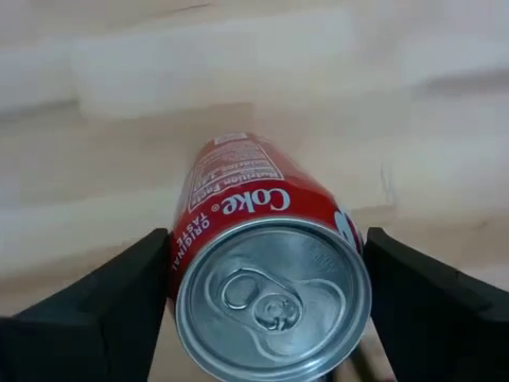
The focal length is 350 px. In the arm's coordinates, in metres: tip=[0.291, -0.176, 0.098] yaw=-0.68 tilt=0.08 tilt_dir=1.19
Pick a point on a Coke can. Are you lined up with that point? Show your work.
Coke can: at (271, 264)
Spot straight below the gripper: (273, 247)
Error right in the picture ≈ -0.002 m
Error up in the picture ≈ 0.002 m
Picture right, in the arm's axes = (cos(yaw), sin(yaw)) = (cos(-0.68), sin(-0.68)) = (0.778, -0.629)
Picture up, in the arm's axes = (-sin(yaw), cos(yaw)) = (0.629, 0.778)
Move = error right × picture right + error up × picture up = -0.002 × (0.778, -0.629) + 0.002 × (0.629, 0.778) = (0.000, 0.003) m
Goal = tip + move = (0.291, -0.176) + (0.000, 0.003) = (0.291, -0.173) m
Length of the move = √(0.000² + 0.003²) = 0.003 m
Lined up (within 0.02 m)? 0.003 < 0.02, so yes
